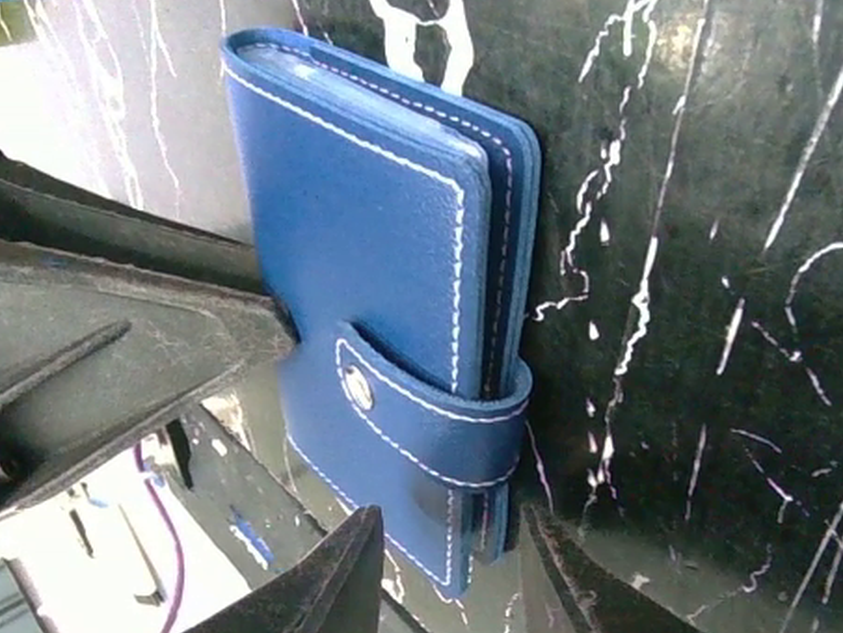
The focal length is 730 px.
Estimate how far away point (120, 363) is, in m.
0.164
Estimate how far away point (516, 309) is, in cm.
12.3
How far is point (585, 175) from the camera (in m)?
0.106
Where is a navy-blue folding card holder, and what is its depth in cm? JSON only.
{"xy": [395, 187], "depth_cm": 11.2}
